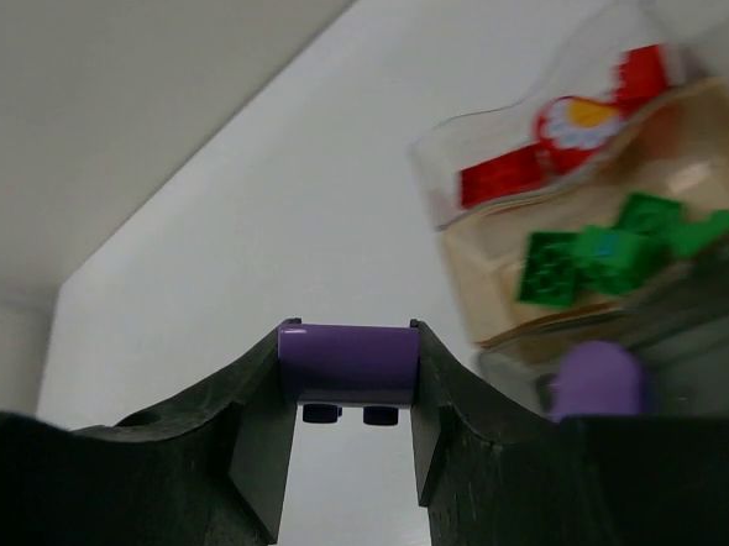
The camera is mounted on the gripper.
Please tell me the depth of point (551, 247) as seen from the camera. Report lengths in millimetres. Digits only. 285
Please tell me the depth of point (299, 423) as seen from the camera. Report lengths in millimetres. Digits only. 398
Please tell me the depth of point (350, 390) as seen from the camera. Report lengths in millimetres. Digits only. 120
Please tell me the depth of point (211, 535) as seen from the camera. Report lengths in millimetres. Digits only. 71
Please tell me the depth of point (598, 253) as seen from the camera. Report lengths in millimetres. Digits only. 246
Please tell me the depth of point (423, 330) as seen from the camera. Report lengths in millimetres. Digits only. 135
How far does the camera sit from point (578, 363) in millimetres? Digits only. 245
